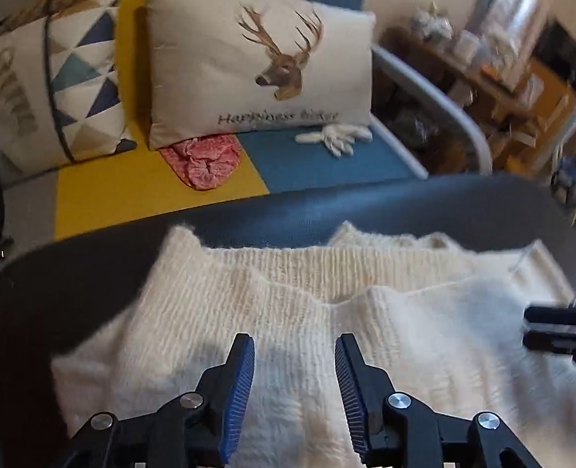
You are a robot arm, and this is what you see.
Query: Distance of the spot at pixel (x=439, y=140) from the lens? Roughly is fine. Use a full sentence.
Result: The z-distance from the camera to the spot at pixel (x=439, y=140) is 101 centimetres.
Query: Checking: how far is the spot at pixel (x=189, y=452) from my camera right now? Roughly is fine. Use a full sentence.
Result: The camera is separated from the spot at pixel (x=189, y=452) by 6 centimetres.
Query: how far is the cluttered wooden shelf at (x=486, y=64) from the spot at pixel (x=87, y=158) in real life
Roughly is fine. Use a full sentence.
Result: The spot at pixel (x=87, y=158) and the cluttered wooden shelf at (x=486, y=64) sit about 135 centimetres from each other.
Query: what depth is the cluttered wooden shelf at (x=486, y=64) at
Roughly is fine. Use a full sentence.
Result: Along the camera's viewing axis, the cluttered wooden shelf at (x=486, y=64) is 89 centimetres out.
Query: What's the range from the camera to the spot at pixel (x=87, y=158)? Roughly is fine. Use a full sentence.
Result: Relative to the camera, the spot at pixel (x=87, y=158) sits at a depth of 47 centimetres.
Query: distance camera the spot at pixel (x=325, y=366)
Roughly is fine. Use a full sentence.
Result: Seen from the camera, the spot at pixel (x=325, y=366) lies at a depth of 15 centimetres.
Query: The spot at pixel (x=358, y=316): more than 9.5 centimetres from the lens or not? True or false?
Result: True.
